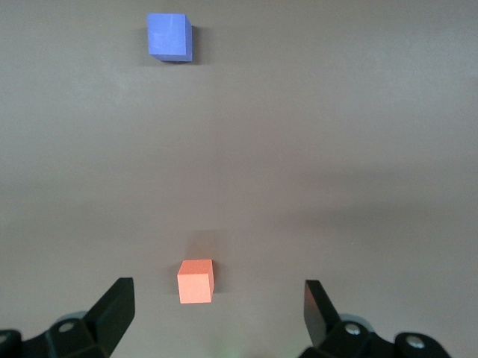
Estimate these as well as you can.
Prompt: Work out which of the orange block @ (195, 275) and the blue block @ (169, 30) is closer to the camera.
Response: the blue block

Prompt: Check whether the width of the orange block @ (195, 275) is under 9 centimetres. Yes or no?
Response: yes

